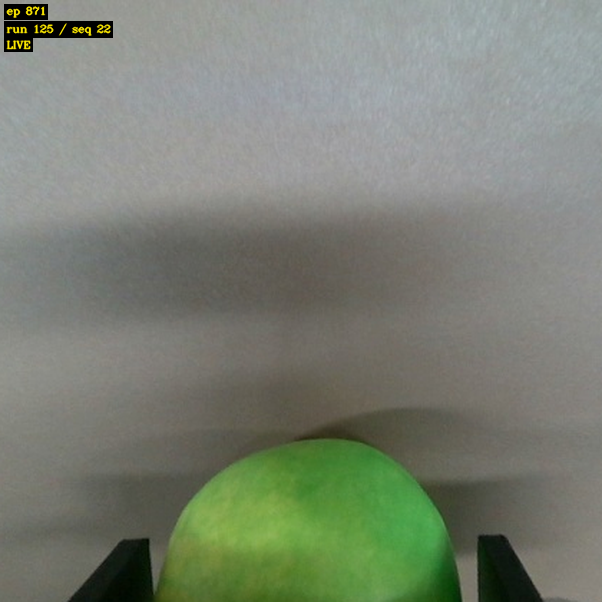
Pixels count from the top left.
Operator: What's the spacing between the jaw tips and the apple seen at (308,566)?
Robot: 4.7 cm
